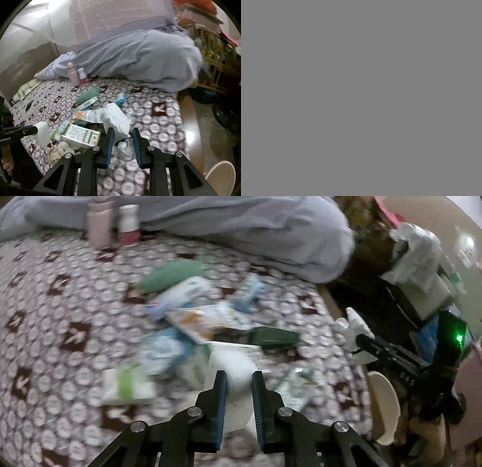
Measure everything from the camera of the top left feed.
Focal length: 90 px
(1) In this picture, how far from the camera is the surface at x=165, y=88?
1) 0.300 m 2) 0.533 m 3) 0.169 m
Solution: 1)
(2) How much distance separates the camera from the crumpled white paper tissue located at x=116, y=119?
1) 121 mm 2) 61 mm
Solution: 1)
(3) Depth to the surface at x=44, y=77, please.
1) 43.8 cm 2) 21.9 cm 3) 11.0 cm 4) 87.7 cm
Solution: 4)
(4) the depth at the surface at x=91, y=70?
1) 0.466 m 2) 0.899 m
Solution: 1)
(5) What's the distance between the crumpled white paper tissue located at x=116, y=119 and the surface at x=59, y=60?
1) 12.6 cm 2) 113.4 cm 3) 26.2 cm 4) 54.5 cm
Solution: 2)
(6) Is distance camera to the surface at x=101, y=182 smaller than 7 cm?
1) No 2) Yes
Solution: 1)
